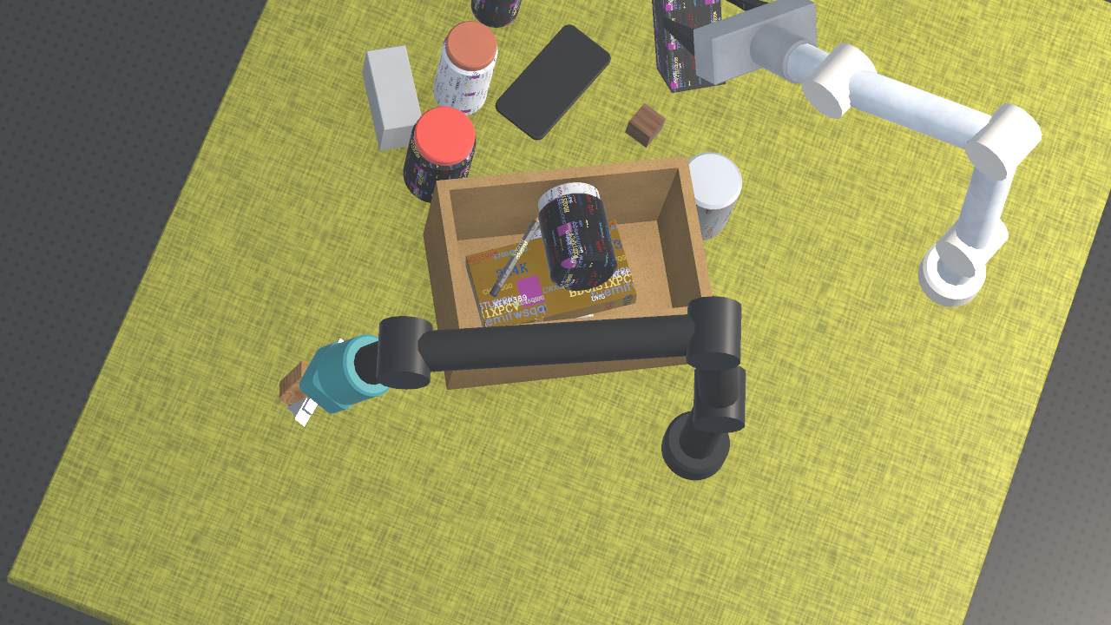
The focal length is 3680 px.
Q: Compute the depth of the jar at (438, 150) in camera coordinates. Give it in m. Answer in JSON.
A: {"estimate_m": 4.35}
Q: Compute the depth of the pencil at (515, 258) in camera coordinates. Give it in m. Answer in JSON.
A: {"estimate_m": 4.33}
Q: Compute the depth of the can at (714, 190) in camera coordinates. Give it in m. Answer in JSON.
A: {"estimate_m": 4.39}
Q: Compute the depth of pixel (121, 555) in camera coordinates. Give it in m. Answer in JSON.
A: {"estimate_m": 4.26}
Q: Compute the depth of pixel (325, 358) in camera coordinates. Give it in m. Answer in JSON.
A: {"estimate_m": 4.14}
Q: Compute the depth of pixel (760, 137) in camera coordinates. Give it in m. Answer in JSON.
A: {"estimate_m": 4.55}
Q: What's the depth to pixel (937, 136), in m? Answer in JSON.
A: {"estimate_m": 4.19}
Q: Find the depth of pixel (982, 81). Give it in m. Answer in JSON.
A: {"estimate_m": 4.61}
